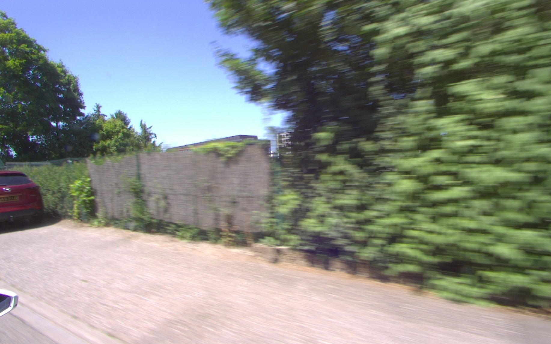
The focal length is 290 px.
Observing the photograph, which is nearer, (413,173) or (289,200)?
(413,173)

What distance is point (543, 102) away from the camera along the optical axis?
2.57m

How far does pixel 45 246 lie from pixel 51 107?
2780cm

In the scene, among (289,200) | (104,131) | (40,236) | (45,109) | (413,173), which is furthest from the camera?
(104,131)

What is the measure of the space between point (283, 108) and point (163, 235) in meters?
4.15

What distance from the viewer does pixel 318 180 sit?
159 inches

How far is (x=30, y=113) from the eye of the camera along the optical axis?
1061 inches

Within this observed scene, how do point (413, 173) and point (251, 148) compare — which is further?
point (251, 148)

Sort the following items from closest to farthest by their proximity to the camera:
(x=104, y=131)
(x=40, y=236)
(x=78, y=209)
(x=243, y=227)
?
(x=243, y=227) < (x=40, y=236) < (x=78, y=209) < (x=104, y=131)

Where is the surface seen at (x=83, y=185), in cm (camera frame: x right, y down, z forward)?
(-523, 37, 807)

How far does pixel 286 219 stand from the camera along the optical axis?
180 inches

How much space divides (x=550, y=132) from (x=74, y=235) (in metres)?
8.73

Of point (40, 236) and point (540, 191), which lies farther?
point (40, 236)

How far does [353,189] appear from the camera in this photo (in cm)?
365

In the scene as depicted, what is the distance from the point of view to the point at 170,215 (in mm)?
6128

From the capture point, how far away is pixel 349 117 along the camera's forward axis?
11.7 ft

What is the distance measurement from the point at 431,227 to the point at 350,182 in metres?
1.05

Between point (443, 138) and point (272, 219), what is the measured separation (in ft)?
9.11

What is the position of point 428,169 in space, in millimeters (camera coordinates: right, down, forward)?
(1565, -23, 2992)

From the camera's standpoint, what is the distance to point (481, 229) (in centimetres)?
280

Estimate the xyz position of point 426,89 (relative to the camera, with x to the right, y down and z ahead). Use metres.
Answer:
(1.56, -0.81, 3.05)

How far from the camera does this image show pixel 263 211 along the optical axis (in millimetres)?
4764

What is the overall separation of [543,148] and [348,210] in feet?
6.32
